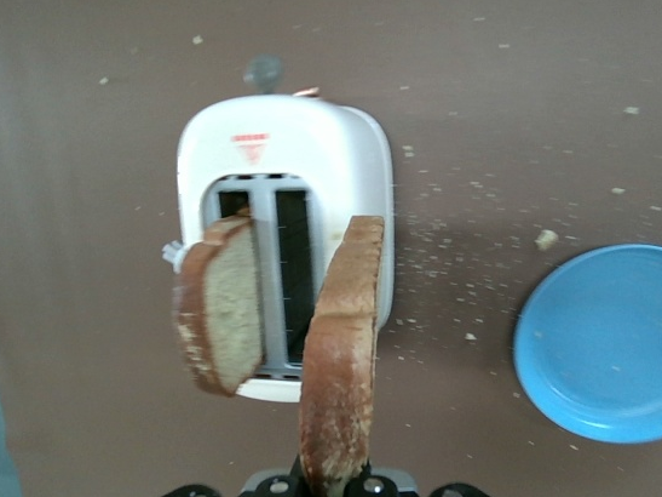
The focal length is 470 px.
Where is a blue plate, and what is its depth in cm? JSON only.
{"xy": [632, 333], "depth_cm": 44.7}
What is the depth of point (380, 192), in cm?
39.5
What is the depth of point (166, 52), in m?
0.463
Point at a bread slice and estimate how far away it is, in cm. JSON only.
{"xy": [218, 314], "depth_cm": 28.1}
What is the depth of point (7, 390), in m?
0.611
